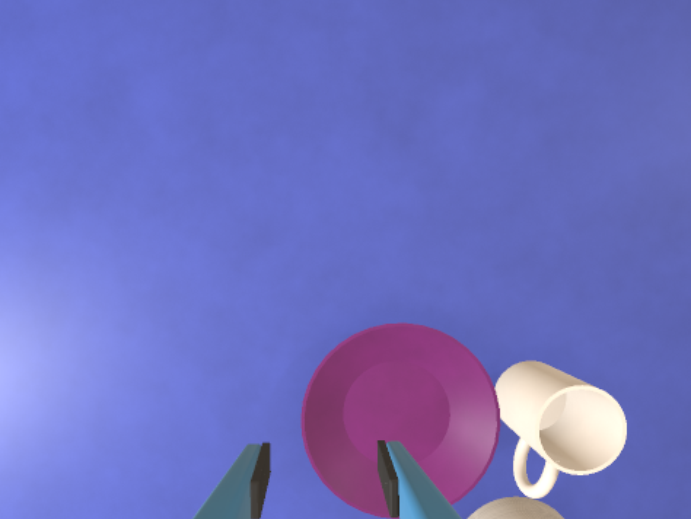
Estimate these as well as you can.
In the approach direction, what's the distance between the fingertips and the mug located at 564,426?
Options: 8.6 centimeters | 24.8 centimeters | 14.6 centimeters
24.8 centimeters
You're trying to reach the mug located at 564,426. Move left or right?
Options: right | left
right
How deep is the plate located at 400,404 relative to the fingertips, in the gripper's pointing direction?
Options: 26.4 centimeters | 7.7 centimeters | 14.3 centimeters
26.4 centimeters
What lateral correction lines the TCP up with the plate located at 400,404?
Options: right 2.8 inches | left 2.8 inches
right 2.8 inches
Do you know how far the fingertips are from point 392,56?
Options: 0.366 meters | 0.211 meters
0.366 meters
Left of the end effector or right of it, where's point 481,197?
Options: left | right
right
